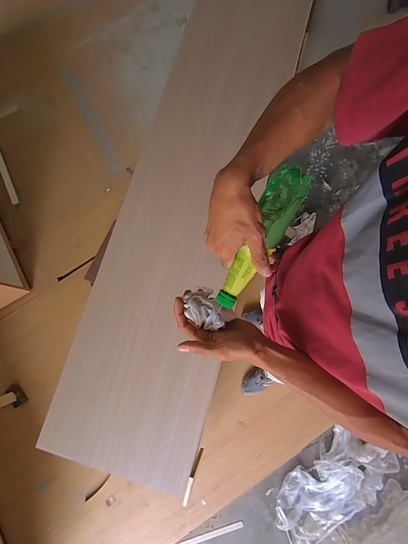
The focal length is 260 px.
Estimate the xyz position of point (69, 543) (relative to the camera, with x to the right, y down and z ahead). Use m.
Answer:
(-0.629, 1.280, 1.171)

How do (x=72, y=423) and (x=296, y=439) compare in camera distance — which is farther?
(x=296, y=439)

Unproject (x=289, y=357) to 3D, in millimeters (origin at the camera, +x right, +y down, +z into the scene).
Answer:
(135, 135, 384)

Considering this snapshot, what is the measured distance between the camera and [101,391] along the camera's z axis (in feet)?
3.287

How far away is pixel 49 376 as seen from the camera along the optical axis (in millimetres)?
1414

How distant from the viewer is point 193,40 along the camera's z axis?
4.076 ft

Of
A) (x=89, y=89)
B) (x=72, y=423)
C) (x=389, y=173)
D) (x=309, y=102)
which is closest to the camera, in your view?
(x=389, y=173)

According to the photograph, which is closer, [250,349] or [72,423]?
[250,349]

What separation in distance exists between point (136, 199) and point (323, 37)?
143.0cm

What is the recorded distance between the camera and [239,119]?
4.583 ft

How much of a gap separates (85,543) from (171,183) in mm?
1751

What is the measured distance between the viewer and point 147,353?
1028 millimetres

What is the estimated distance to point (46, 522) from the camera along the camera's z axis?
121.6 cm

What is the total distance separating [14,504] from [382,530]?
178.3 cm

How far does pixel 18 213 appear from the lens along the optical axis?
168.9 centimetres

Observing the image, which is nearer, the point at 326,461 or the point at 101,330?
the point at 101,330

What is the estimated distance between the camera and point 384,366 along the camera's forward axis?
0.254 metres

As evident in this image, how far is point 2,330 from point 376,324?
71.08 inches

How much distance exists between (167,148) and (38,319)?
117.0cm

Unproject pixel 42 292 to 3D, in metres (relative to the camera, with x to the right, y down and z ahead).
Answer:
(-0.916, 0.128, 1.528)

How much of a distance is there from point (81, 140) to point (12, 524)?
214.3cm

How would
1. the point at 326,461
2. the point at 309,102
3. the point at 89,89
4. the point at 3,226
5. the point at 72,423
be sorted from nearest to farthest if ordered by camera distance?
the point at 309,102 < the point at 72,423 < the point at 326,461 < the point at 3,226 < the point at 89,89

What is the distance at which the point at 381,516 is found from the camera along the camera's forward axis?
1092 millimetres
